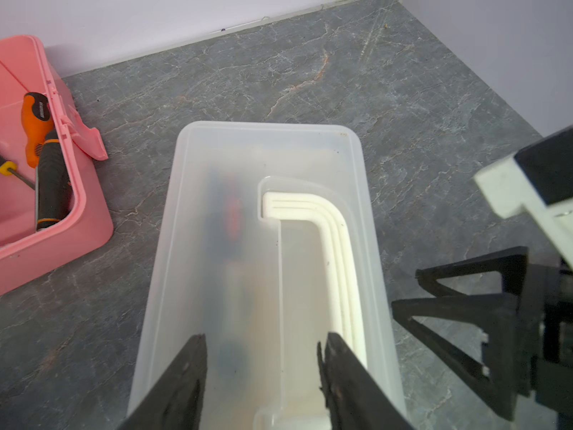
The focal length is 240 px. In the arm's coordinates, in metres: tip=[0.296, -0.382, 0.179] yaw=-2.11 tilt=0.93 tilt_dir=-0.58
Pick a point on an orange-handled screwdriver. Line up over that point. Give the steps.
Orange-handled screwdriver: pixel (36, 117)
Spot straight below the gripper: (250, 343)
Error right in the picture: about -0.275 m
Error up in the picture: about 0.238 m
Picture right, in the arm's axes = (cos(yaw), sin(yaw)) = (cos(-2.11), sin(-2.11)) = (-0.513, -0.858)
Picture up, in the arm's axes = (-sin(yaw), cos(yaw)) = (0.858, -0.513)
Move = error right * picture right + error up * picture up = -0.275 * (-0.513, -0.858) + 0.238 * (0.858, -0.513) = (0.345, 0.114) m
New position = tip + move = (0.296, -0.382) + (0.345, 0.114) = (0.641, -0.268) m
Length of the move = sqrt(0.345^2 + 0.114^2) = 0.363 m
Already lined up (within 0.02 m)? 0.363 >= 0.02, so no
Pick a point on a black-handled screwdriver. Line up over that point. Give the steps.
Black-handled screwdriver: pixel (7, 167)
Spot straight below the gripper: (250, 343)
Error right in the picture: about -0.301 m
Error up in the picture: about 0.179 m
Picture right, in the arm's axes = (cos(yaw), sin(yaw)) = (cos(-2.11), sin(-2.11)) = (-0.513, -0.858)
Picture up, in the arm's axes = (-sin(yaw), cos(yaw)) = (0.858, -0.513)
Move = error right * picture right + error up * picture up = -0.301 * (-0.513, -0.858) + 0.179 * (0.858, -0.513) = (0.308, 0.166) m
New position = tip + move = (0.296, -0.382) + (0.308, 0.166) = (0.604, -0.216) m
Length of the move = sqrt(0.308^2 + 0.166^2) = 0.350 m
Already lined up (within 0.02 m)? 0.350 >= 0.02, so no
